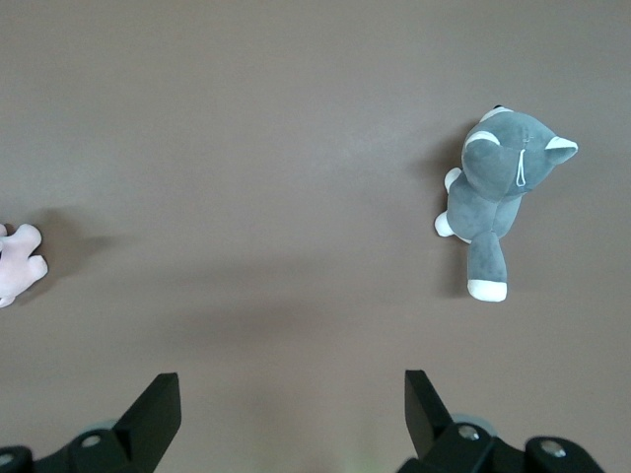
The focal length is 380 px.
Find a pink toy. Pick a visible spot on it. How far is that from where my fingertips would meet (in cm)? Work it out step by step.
Where the fingertips would meet: pixel (292, 376), depth ~ 16.4 cm
Pink toy: pixel (21, 268), depth ~ 61.2 cm
Forward = object depth - fingertip depth = 61.2 - 16.4 = 44.8 cm
Right of the fingertips ~ -46.9 cm
Down from the fingertips ~ -1.0 cm
Straight-line distance = sqrt(forward**2 + right**2 + down**2) = sqrt(44.8**2 + (-46.9)**2 + (-1.0)**2) = 64.9 cm
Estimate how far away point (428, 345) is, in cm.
65.8
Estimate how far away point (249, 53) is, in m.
0.605
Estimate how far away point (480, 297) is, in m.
0.535
